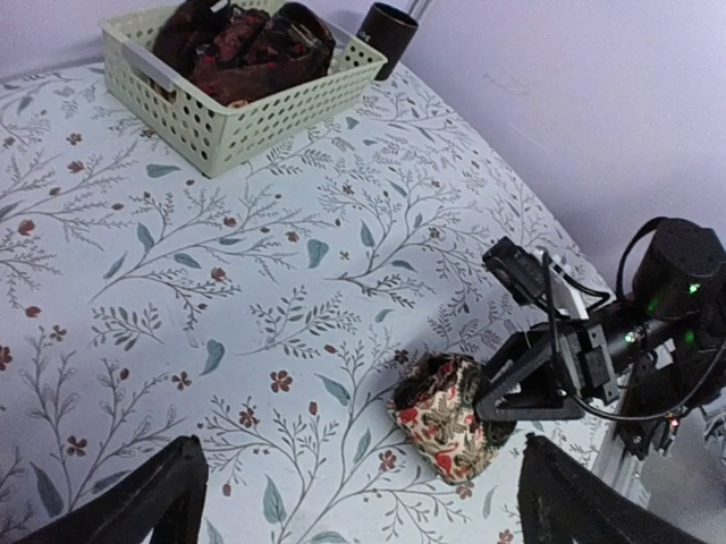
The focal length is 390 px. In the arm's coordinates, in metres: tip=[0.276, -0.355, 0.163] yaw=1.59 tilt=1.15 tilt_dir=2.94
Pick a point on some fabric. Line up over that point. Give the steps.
Fabric: at (432, 408)
Going straight down, the gripper lands at: (249, 489)
Offset right in the picture ≈ 0.102 m
Offset up in the picture ≈ 0.055 m
Picture right, in the arm's axes = (cos(yaw), sin(yaw)) = (cos(1.59), sin(1.59)) = (-0.019, 1.000)
Picture up, in the arm's axes = (-sin(yaw), cos(yaw)) = (-1.000, -0.019)
Move = offset right * picture right + offset up * picture up = 0.102 * (-0.019, 1.000) + 0.055 * (-1.000, -0.019) = (-0.057, 0.101) m
Goal = tip + move = (0.276, -0.355) + (-0.057, 0.101) = (0.219, -0.254) m
Distance to move = sqrt((-0.057)^2 + 0.101^2) = 0.116 m
Lined up to begin with (within 0.02 m)? 0.116 >= 0.02, so no
